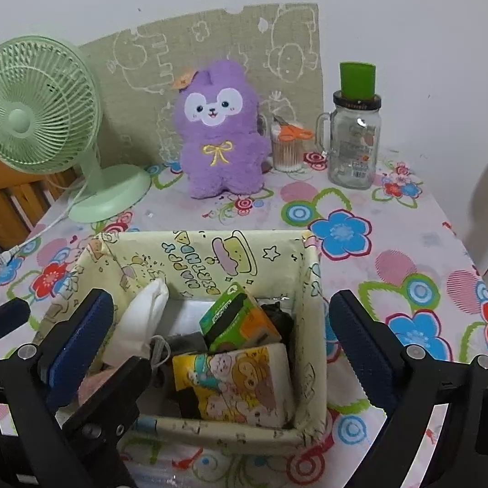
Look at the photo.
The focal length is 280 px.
Query: How wide is the purple plush toy from the gripper's point of view in millimeters? Roughly is fine.
Result: 119
Query: Distance of the green packet from the lens in millimeters? Roughly is fine.
Result: 196
Query: Tell me how far it is between the green packet at (234, 323) and the purple plush toy at (223, 154). Answer in millimeters. Roughly is fine.
Result: 262
